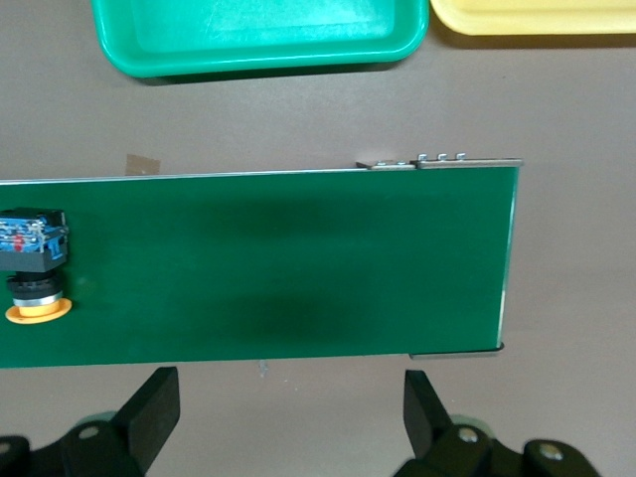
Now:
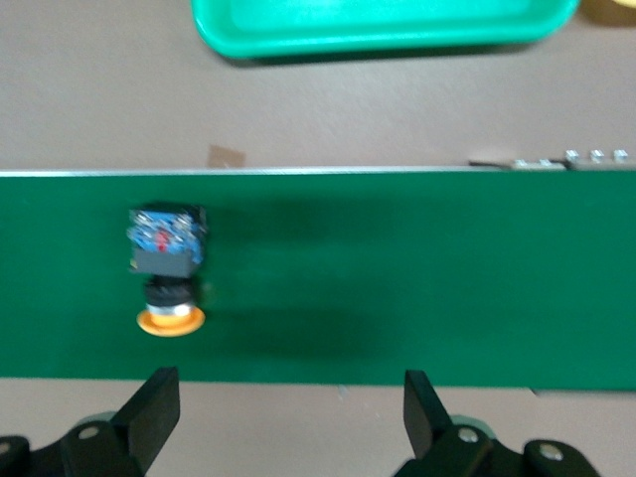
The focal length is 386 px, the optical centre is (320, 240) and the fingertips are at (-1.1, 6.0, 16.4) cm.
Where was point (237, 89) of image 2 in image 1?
[148, 105]
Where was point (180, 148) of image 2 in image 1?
[100, 157]
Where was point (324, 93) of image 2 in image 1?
[226, 107]
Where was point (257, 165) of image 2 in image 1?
[169, 171]
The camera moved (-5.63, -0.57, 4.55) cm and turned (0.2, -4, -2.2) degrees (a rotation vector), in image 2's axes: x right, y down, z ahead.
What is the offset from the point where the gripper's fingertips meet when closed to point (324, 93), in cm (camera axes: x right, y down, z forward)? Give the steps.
In image 1: (226, 107)
Lens distortion: small
With the camera's turn undone = (226, 107) rotated by (-0.2, 4, 2.2) degrees = (259, 107)
Shift in x = 259 - 324 = -65 px
Pixels from centre = 259 - 320 = -61 px
Depth = (focal length · move right - pixels from centre · move ahead) / shift = (386 · (-5.63) - (-61) · 4.55) / (-65) = (-2173.18 - (-277.55)) / (-65) = -1895.63 / (-65) = 29.2 cm
Right of the camera = (x - centre x) · depth / focal length = (324 - 320) · 29.2 / 386 = 0.3 cm
Down from the camera = (y - centre y) · depth / focal length = (93 - 240) · 29.2 / 386 = -11.1 cm
From the fingertips = (right, down, depth) - fingertips = (0.3, -11.1, 29.2) - (-1.1, 6.0, 16.4) = (1.4, -17.1, 12.8) cm
Between the fingers? no
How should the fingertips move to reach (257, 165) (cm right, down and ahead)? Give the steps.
In image 1: (169, 171)
Lens distortion: small
With the camera's turn undone = (169, 171) rotated by (-0.2, 4, 2.2) degrees = (202, 169)
Shift in x = 202 - 257 = -55 px
Pixels from centre = 202 - 320 = -118 px
Depth = (focal length · move right - pixels from centre · move ahead) / shift = (386 · (-5.63) - (-118) · 4.55) / (-55) = (-2173.18 - (-536.9)) / (-55) = -1636.28 / (-55) = 29.8 cm
Right of the camera = (x - centre x) · depth / focal length = (257 - 320) · 29.8 / 386 = -4.9 cm
Down from the camera = (y - centre y) · depth / focal length = (165 - 240) · 29.8 / 386 = -5.8 cm
From the fingertips = (right, down, depth) - fingertips = (-4.9, -5.8, 29.8) - (-1.1, 6.0, 16.4) = (-3.8, -11.8, 13.4) cm
Between the fingers? no
